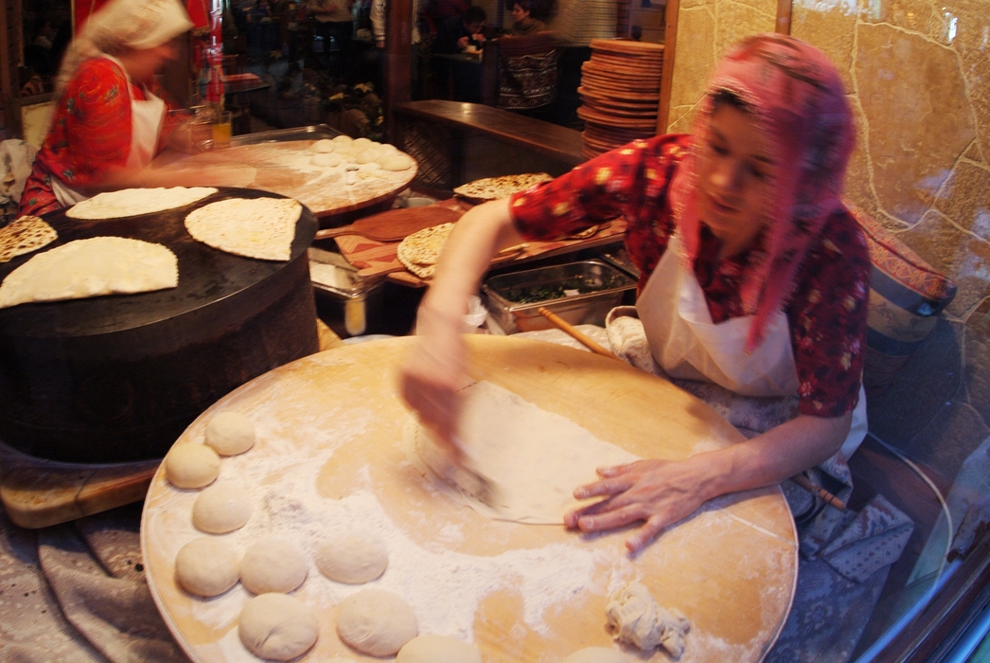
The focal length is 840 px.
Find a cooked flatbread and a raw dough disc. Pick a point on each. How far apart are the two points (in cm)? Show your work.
Cooked flatbread: pixel (136, 202), depth ≈ 137.5 cm
Raw dough disc: pixel (517, 457), depth ≈ 106.6 cm
Offset in the image plane ≈ 71.4 cm
Depth offset = 137.5 − 106.6 = 30.9 cm
Distance = √(offset in the image plane² + depth offset²) = √(71.4² + 30.9²) = 77.8 cm
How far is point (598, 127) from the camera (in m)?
1.898
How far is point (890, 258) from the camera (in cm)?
134.9
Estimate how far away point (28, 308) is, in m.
1.029
